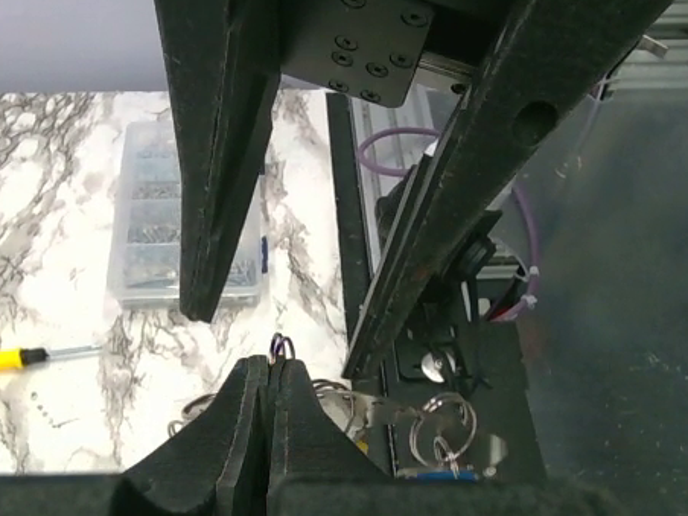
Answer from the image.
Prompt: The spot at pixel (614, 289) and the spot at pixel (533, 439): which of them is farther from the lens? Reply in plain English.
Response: It's the spot at pixel (614, 289).

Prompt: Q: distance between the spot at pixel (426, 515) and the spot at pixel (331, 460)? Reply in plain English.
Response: 5.2 cm

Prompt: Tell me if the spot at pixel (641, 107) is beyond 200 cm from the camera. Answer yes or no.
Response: no

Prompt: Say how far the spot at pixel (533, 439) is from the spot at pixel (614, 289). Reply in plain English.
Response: Best guess: 18.3 cm.

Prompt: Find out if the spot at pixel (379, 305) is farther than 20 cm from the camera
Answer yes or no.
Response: no

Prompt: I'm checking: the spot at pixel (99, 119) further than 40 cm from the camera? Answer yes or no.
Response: yes

